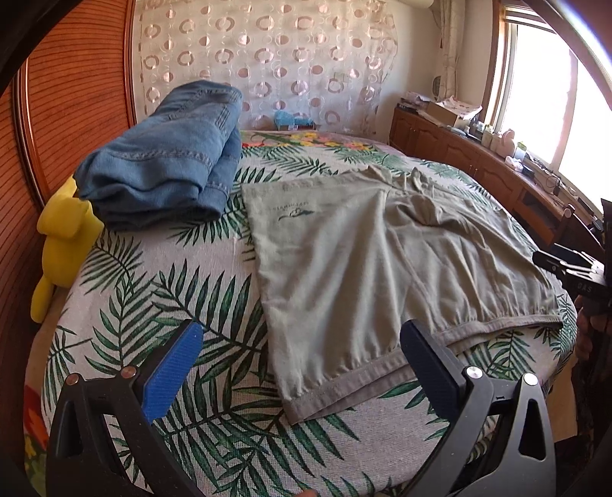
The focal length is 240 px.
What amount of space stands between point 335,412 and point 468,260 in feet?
0.680

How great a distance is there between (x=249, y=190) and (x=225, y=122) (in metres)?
0.102

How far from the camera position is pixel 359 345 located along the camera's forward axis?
143mm

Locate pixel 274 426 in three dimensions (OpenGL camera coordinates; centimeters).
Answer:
(-1.4, -9.5, -10.8)

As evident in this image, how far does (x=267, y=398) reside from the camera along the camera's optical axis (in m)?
0.120

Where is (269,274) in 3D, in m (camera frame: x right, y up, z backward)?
(-0.023, -0.013, -0.181)

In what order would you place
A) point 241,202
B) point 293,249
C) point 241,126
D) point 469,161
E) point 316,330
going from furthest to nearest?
point 241,126
point 469,161
point 241,202
point 293,249
point 316,330

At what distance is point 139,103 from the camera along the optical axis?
1374 millimetres

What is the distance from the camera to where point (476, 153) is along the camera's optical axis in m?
1.109

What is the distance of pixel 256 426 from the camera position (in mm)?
107

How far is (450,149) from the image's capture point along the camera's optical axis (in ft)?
4.387

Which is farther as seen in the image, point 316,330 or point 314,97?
point 314,97

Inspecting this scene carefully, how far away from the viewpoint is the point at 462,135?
4.123 ft

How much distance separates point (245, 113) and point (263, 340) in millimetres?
2074

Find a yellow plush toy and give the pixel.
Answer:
(61, 237)

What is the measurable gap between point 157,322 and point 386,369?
161mm

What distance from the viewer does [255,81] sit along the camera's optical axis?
1.526 meters

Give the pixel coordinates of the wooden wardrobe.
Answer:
(69, 95)
